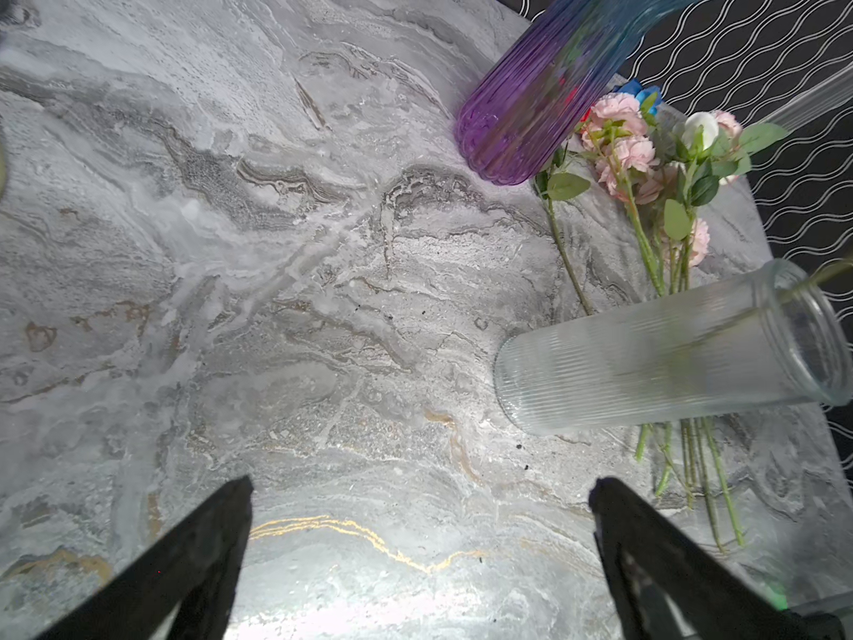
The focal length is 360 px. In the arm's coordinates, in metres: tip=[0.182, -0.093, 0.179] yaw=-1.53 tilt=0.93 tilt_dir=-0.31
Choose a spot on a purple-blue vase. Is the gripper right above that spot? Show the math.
Purple-blue vase: pixel (520, 114)
Spot straight below the gripper: (312, 477)
Gap right in the picture ≈ 0.141 m
Gap up in the picture ≈ 0.280 m
Picture right, in the arm's axes = (cos(yaw), sin(yaw)) = (cos(-1.53), sin(-1.53)) = (0.041, -0.999)
Picture up, in the arm's axes = (-sin(yaw), cos(yaw)) = (0.999, 0.041)
Move = gap right × picture right + gap up × picture up = 0.141 × (0.041, -0.999) + 0.280 × (0.999, 0.041) = (0.286, -0.129) m
Goal = tip + move = (0.182, -0.093) + (0.286, -0.129) = (0.468, -0.222) m
Distance to move = √(0.286² + (-0.129)²) = 0.314 m
Lined up (within 0.02 m)? 0.314 ≥ 0.02, so no
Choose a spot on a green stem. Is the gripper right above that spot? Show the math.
Green stem: pixel (556, 234)
Spot straight below the gripper: (312, 477)
Gap right in the picture ≈ 0.249 m
Gap up in the picture ≈ 0.232 m
Picture right, in the arm's axes = (cos(yaw), sin(yaw)) = (cos(-1.53), sin(-1.53)) = (0.041, -0.999)
Picture up, in the arm's axes = (-sin(yaw), cos(yaw)) = (0.999, 0.041)
Move = gap right × picture right + gap up × picture up = 0.249 × (0.041, -0.999) + 0.232 × (0.999, 0.041) = (0.242, -0.239) m
Goal = tip + move = (0.182, -0.093) + (0.242, -0.239) = (0.424, -0.332) m
Distance to move = √(0.242² + (-0.239)²) = 0.340 m
Lined up (within 0.02 m)? 0.340 ≥ 0.02, so no
